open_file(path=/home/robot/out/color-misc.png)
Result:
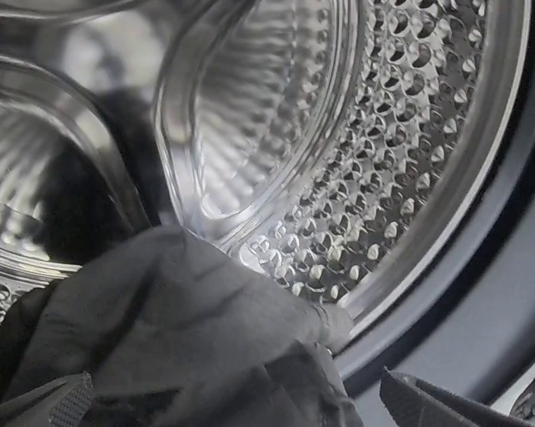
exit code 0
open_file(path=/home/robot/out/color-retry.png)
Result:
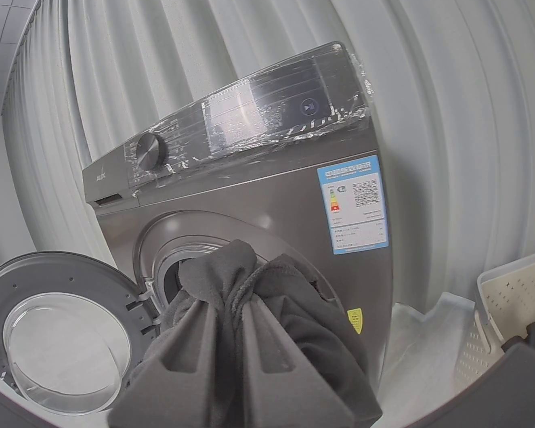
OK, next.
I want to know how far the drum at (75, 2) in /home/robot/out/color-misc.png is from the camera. 17 centimeters
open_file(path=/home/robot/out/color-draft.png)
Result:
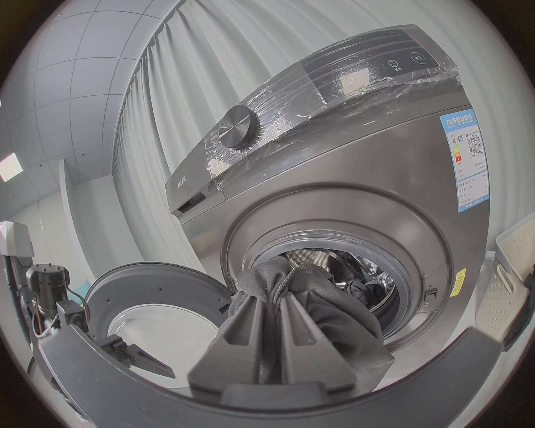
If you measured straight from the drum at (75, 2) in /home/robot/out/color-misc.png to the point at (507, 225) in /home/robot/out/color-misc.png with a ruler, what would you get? 30 centimeters
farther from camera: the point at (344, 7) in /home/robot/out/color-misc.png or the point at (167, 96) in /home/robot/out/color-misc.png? The point at (344, 7) in /home/robot/out/color-misc.png
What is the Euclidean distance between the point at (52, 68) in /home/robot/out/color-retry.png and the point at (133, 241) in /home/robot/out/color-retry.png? 173 centimeters
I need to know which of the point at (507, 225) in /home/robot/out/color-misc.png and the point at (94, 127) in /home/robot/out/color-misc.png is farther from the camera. The point at (94, 127) in /home/robot/out/color-misc.png
